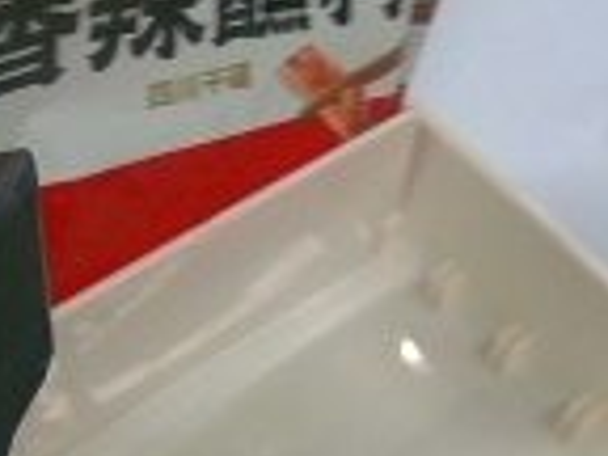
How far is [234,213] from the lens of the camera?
0.20m

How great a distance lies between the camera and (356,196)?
23.5cm

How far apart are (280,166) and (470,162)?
48mm

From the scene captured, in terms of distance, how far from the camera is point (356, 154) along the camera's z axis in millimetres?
218

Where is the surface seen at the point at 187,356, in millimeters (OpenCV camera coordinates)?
(-30, 33, 235)

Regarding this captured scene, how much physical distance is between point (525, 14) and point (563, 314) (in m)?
0.16

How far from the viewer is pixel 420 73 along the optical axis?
12.66 inches

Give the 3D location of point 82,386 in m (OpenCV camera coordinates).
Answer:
(-0.051, 0.037, 0.210)

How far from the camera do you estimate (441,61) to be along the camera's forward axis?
326mm

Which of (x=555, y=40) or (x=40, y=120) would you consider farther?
(x=555, y=40)

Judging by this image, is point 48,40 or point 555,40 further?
point 555,40

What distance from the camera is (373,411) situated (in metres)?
0.24

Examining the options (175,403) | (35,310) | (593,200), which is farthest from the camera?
(593,200)

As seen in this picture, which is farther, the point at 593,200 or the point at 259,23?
the point at 593,200

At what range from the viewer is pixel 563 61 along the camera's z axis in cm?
32.8

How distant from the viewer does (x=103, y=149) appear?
0.19 m

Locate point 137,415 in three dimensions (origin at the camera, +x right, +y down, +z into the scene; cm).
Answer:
(-4.3, 4.8, 23.5)

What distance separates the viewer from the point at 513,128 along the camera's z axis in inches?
12.10

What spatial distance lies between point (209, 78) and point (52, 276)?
54 mm

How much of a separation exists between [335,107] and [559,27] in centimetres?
14.9

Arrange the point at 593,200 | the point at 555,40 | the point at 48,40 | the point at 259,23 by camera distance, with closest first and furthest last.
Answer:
1. the point at 48,40
2. the point at 259,23
3. the point at 593,200
4. the point at 555,40

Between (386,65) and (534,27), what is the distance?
13.1cm
